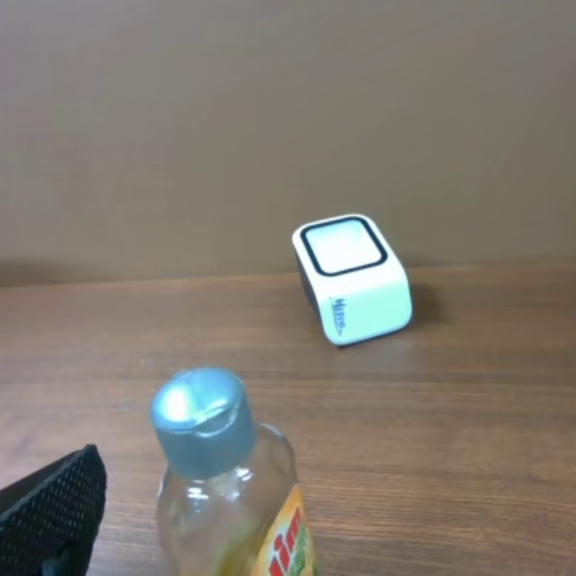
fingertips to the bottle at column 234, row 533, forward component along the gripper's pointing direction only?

5.3 centimeters or so.

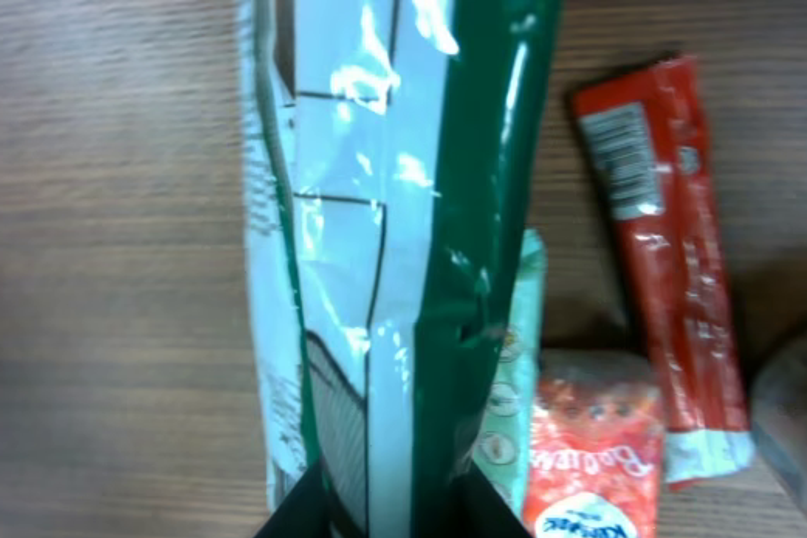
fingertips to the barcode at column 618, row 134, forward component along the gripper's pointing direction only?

7.6 centimeters or so.

